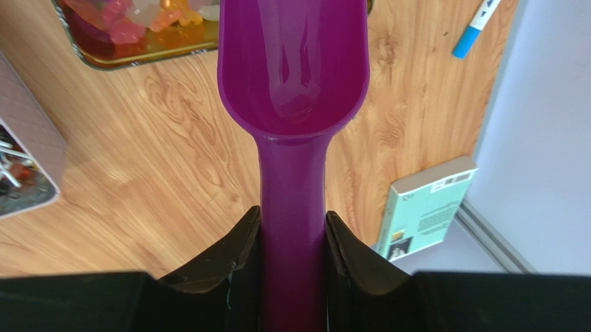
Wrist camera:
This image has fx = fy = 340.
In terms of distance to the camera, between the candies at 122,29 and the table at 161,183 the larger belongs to the table.
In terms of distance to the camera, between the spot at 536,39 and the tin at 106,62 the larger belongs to the spot at 536,39.
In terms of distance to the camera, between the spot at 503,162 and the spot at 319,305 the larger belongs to the spot at 503,162.
